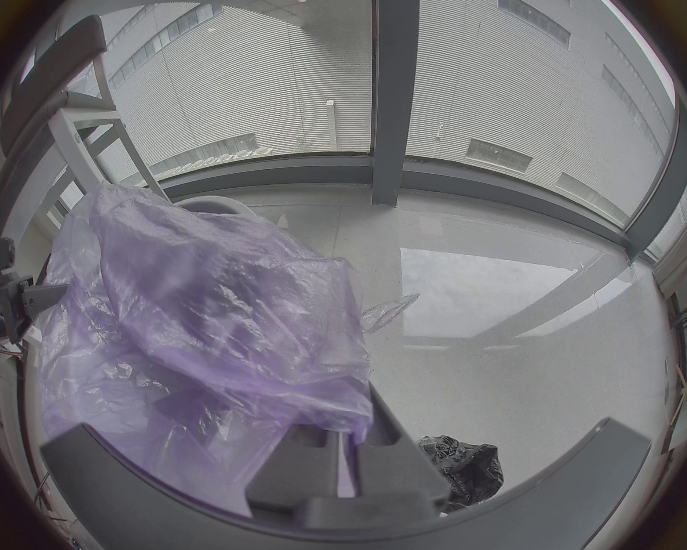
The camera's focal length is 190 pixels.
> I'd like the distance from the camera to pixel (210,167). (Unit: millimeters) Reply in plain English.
The estimated depth of pixel (210,167) from the camera is 569 millimeters.
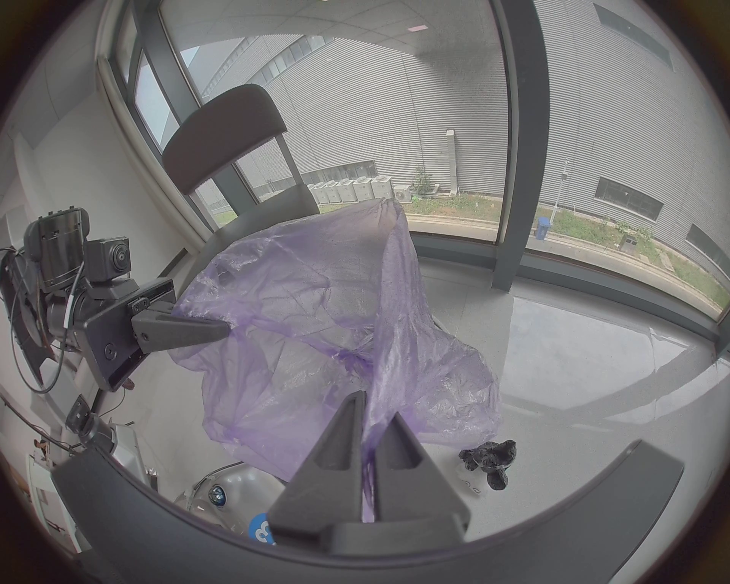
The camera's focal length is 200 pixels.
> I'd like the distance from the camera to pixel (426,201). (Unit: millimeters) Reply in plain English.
The estimated depth of pixel (426,201) from the camera is 691 millimeters.
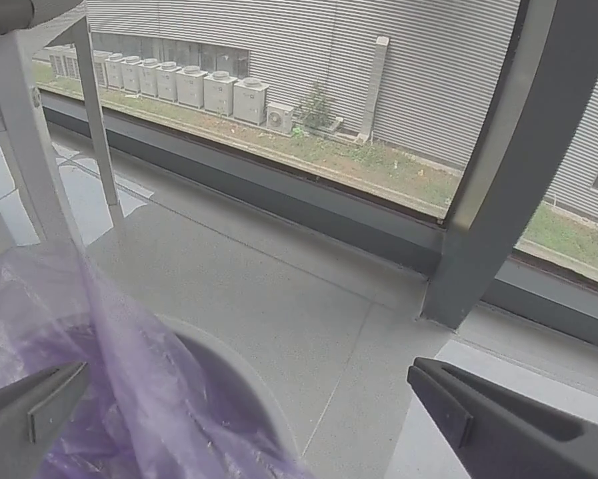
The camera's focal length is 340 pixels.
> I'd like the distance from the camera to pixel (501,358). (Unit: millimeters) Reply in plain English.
The estimated depth of pixel (501,358) from the camera is 508 millimeters.
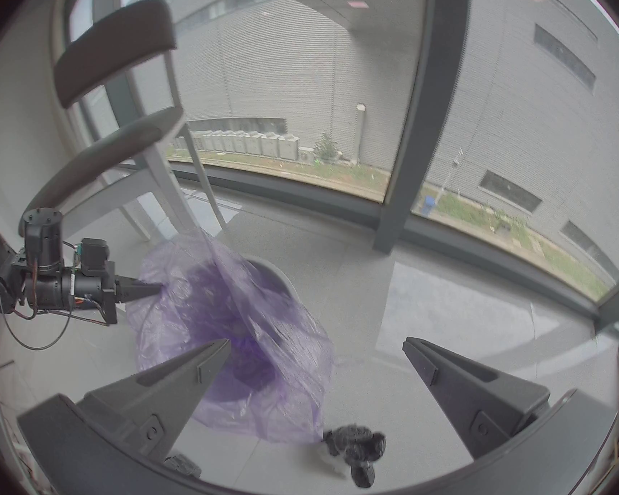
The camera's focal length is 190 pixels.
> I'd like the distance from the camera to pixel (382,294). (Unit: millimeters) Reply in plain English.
The estimated depth of pixel (382,294) from the camera is 502 millimeters.
